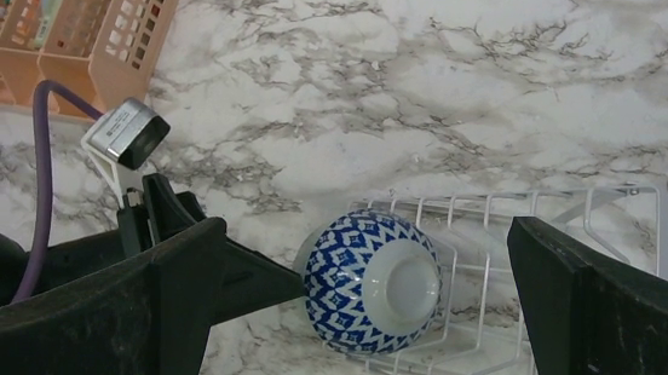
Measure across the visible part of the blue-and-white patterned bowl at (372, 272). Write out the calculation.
Real span ~ 10.6 cm
Opposite edges: (359, 210), (384, 352)
Span in the image = sqrt((384 - 359)**2 + (352 - 210)**2) = 144 px
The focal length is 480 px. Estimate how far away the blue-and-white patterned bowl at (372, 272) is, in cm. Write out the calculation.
Distance = focal length * real span / span in the image = 480 * 10.6 / 144 = 35.3 cm
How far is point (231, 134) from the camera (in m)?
0.576
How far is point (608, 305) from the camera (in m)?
0.085
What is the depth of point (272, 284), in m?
0.315
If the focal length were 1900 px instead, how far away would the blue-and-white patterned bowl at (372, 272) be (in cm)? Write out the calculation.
Distance = focal length * real span / span in the image = 1900 * 10.6 / 144 = 139.9 cm
